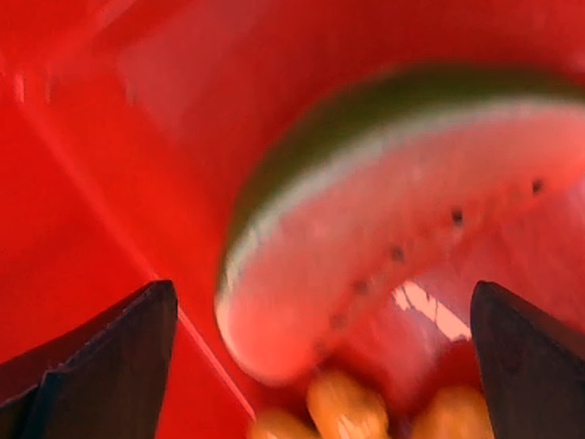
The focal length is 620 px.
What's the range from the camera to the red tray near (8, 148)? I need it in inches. The camera is 8.6 inches from the red tray near (8, 148).
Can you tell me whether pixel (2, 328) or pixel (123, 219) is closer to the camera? Pixel (2, 328) is closest.
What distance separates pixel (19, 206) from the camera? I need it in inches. Approximately 8.4 inches.
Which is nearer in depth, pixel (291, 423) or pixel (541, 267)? Pretty sure it's pixel (541, 267).
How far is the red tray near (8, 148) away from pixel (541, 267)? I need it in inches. roughly 7.4 inches
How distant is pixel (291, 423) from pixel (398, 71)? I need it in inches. It's about 5.5 inches.
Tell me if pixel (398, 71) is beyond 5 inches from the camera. Yep
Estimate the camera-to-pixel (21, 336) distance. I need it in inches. About 7.8 inches.
